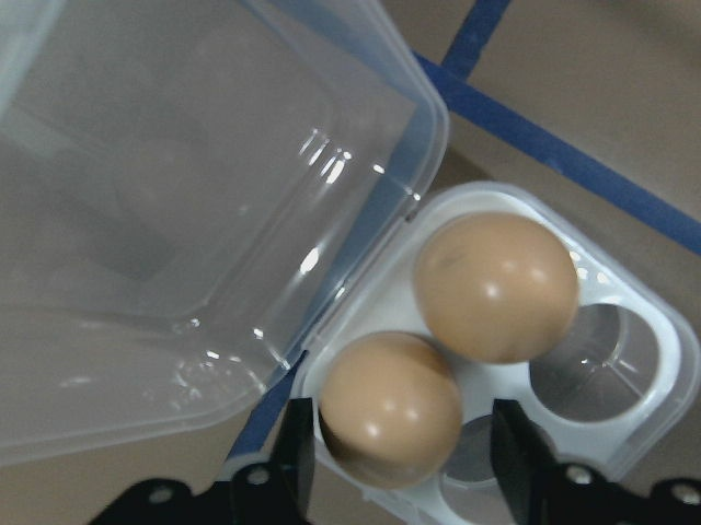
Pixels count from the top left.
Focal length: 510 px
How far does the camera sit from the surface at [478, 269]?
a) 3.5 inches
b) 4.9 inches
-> b
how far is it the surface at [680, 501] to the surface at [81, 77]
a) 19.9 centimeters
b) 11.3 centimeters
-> a
